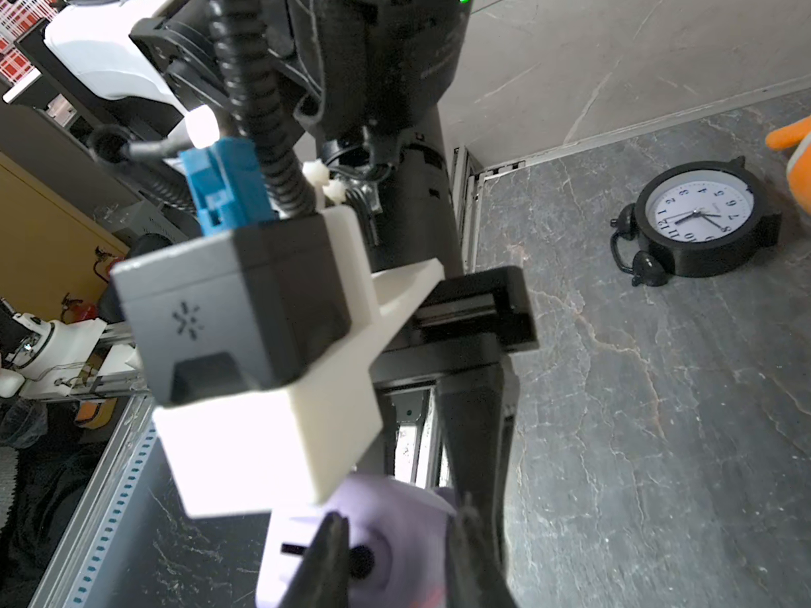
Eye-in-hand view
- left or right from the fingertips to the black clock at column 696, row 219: right
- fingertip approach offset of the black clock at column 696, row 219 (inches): 13.4
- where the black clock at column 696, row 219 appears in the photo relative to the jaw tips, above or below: above
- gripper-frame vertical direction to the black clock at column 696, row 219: down
